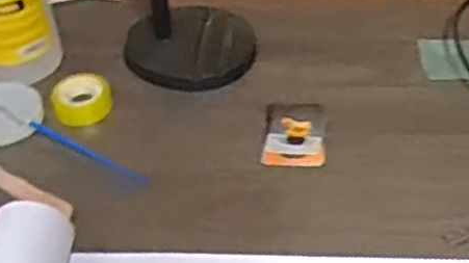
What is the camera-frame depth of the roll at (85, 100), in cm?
70.0
